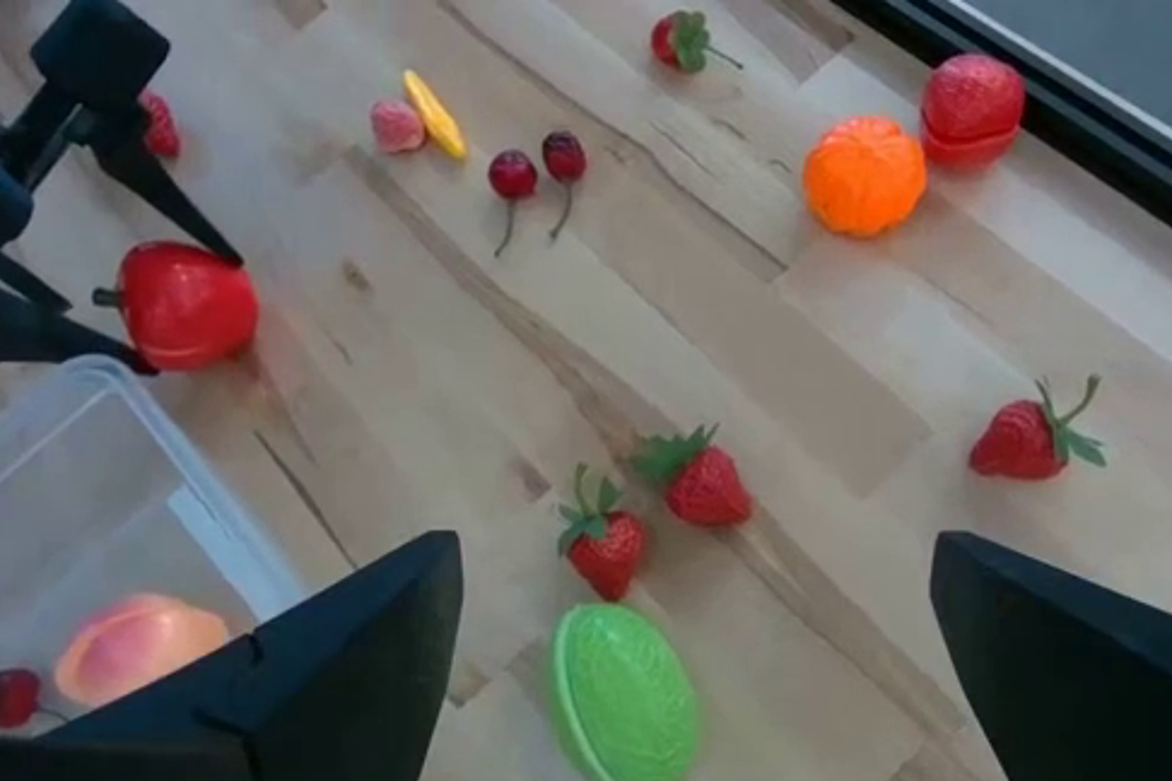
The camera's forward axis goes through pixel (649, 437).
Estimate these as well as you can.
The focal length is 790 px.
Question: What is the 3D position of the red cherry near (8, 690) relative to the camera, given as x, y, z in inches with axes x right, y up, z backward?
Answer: -10.4, -4.3, -12.7

